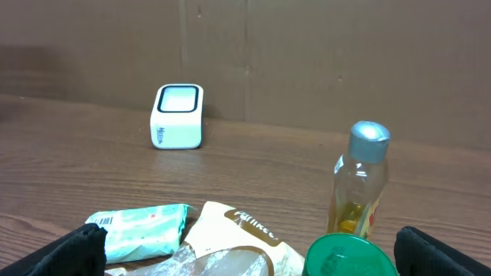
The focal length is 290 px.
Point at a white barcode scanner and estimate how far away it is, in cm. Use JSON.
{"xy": [175, 123], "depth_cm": 50.5}
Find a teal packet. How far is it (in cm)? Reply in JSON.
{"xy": [144, 229], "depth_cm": 31.2}
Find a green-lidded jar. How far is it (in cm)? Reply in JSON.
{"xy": [350, 268], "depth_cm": 20.6}
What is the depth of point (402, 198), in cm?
41.1
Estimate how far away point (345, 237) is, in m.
0.231
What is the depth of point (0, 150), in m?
0.503
